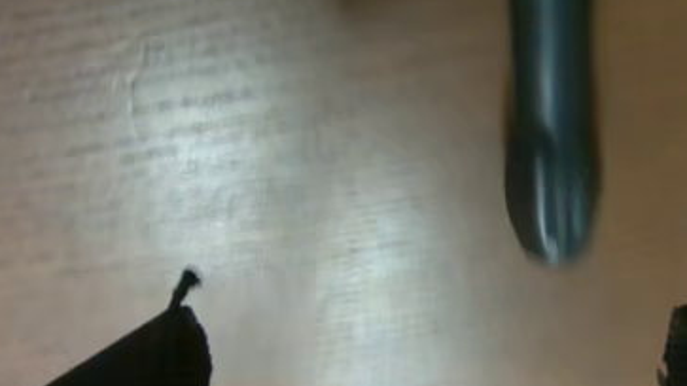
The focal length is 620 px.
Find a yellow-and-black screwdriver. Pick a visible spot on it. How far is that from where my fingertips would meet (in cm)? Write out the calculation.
Where the fingertips would meet: pixel (430, 357), depth ~ 9.5 cm
Yellow-and-black screwdriver: pixel (553, 165), depth ~ 13.8 cm
Ahead = object depth - fingertip depth = 13.8 - 9.5 = 4.3 cm
Right of the fingertips ~ 2.8 cm
Down from the fingertips ~ -2.7 cm
Total distance = sqrt(ahead**2 + right**2 + down**2) = sqrt(4.3**2 + 2.8**2 + (-2.7)**2) = 5.8 cm
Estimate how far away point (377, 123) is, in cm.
15.0
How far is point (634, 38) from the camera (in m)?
0.144
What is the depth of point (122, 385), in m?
0.070
